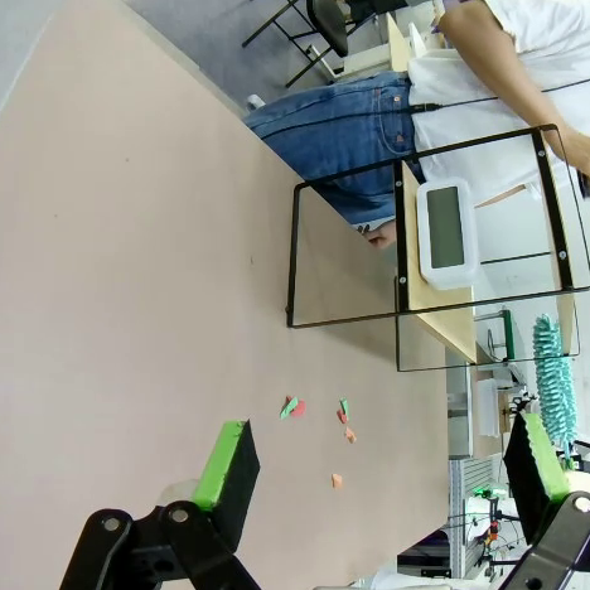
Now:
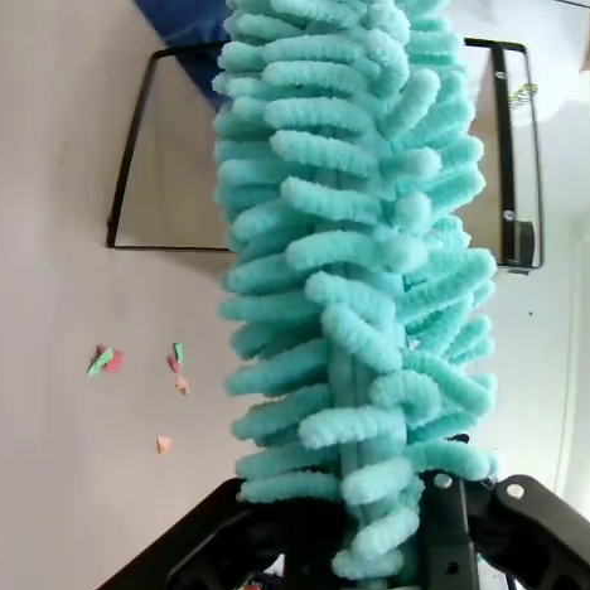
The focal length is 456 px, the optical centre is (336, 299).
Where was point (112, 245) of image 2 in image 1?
[291, 325]
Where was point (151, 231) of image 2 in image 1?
[316, 315]
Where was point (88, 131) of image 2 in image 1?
[264, 248]
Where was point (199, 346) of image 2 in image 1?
[361, 405]
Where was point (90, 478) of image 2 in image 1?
[282, 493]
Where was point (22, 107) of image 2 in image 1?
[221, 236]
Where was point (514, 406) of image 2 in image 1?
out of view
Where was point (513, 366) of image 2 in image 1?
out of view
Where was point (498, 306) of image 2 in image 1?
out of view
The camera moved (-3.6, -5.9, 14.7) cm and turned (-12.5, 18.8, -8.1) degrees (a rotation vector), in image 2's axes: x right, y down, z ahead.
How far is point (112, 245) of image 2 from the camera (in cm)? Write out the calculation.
Match in image 1: (291, 325)
Lens distortion: too large to triangulate
Depth ≈ 36.0 cm
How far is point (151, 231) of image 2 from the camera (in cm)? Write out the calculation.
Match in image 1: (316, 315)
Lens distortion: too large to triangulate
Depth ≈ 42.3 cm
